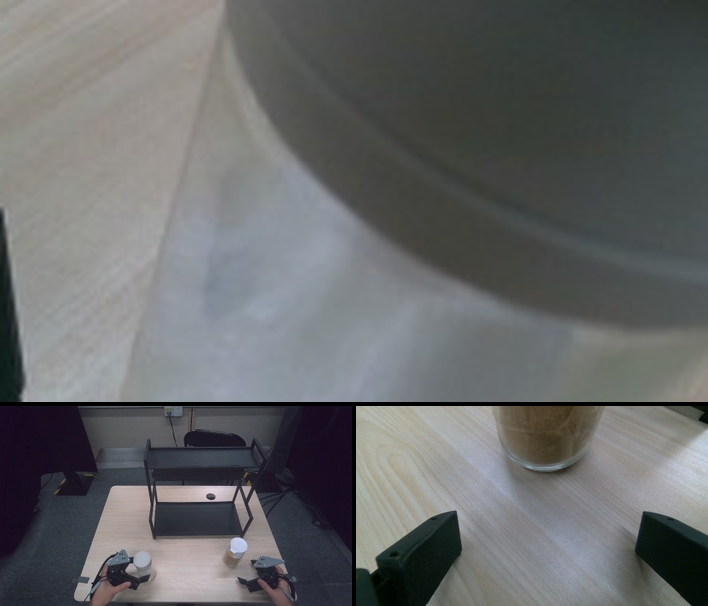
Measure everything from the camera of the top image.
The range from the camera to pixel [43, 155] is 22.4 centimetres.
Pixel [57, 212] appears at a camera distance of 21.4 centimetres.
The picture puts pixel [87, 193] at a depth of 22.0 centimetres.
Pixel [121, 65] has a depth from the camera of 24.9 centimetres.
Pixel [80, 201] and pixel [43, 155] are 1.9 centimetres apart.
